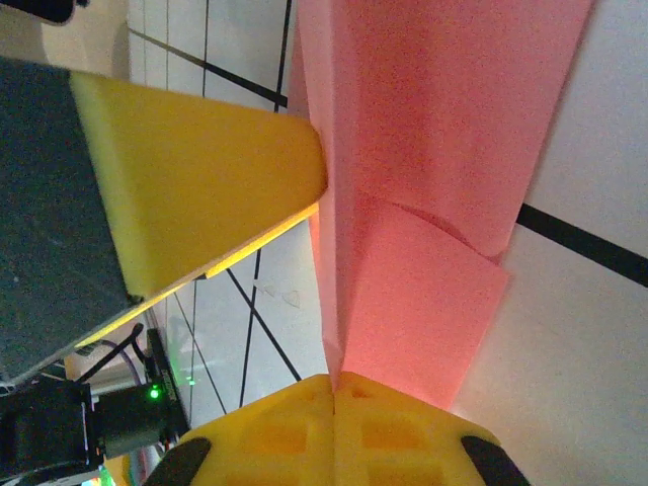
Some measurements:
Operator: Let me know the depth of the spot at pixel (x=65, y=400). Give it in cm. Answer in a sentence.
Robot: The distance from the camera to the spot at pixel (x=65, y=400) is 36.0cm.
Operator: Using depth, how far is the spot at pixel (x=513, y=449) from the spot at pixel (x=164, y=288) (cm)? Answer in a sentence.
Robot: Going straight from the spot at pixel (x=513, y=449) to the spot at pixel (x=164, y=288) covers 7.5cm.
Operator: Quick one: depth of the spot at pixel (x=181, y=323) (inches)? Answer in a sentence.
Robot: The camera sees the spot at pixel (x=181, y=323) at a depth of 13.9in.
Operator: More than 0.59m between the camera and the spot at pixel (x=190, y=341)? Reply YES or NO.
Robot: NO
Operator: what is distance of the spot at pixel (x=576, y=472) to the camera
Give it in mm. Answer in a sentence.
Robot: From the lens, the spot at pixel (x=576, y=472) is about 71mm away.
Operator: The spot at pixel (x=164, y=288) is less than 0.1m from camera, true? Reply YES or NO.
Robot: YES
